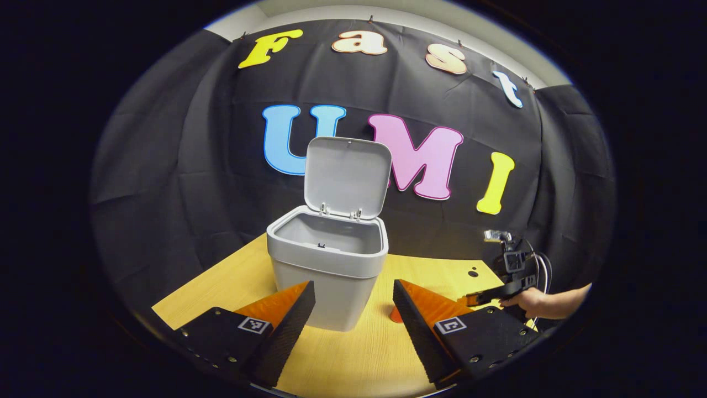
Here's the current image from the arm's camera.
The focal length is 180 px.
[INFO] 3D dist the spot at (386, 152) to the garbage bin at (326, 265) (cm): 29.1
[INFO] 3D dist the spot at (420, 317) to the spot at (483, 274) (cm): 82.1
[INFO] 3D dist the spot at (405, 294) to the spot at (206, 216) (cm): 98.7
